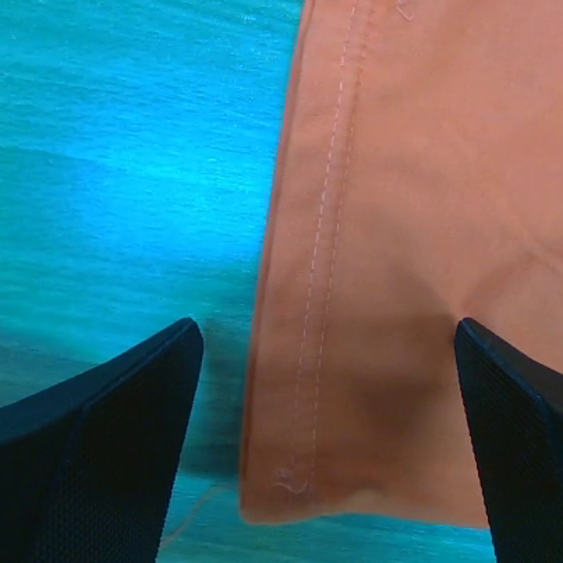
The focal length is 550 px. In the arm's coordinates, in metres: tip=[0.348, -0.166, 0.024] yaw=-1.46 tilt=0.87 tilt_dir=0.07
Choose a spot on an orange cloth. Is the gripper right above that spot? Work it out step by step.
Orange cloth: at (537, 131)
Spot straight below the gripper: (324, 328)
Gap right in the image ≈ 0.062 m
Gap up in the image ≈ 0.058 m
Image right, in the arm's axes = (cos(yaw), sin(yaw)) = (cos(-1.46), sin(-1.46)) = (0.111, -0.994)
Image up, in the arm's axes = (-sin(yaw), cos(yaw)) = (0.994, 0.111)
Move = gap right × image right + gap up × image up = 0.062 × (0.111, -0.994) + 0.058 × (0.994, 0.111) = (0.065, -0.055) m
Goal = tip + move = (0.348, -0.166) + (0.065, -0.055) = (0.413, -0.221) m
Length of the move = √(0.065² + (-0.055)²) = 0.085 m
Lined up (within 0.02 m)? 0.085 ≥ 0.02, so no
